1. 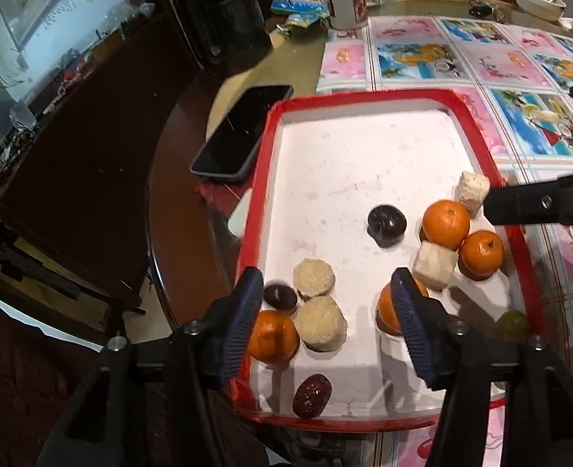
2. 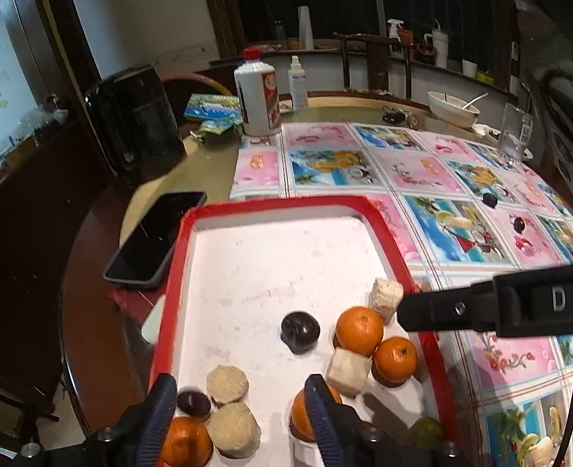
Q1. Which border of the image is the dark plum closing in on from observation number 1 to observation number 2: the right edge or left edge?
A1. Left edge

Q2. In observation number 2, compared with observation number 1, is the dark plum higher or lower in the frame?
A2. Lower

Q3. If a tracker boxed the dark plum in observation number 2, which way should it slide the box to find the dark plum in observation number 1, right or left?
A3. Right

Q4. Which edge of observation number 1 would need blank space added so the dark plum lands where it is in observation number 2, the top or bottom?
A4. Top

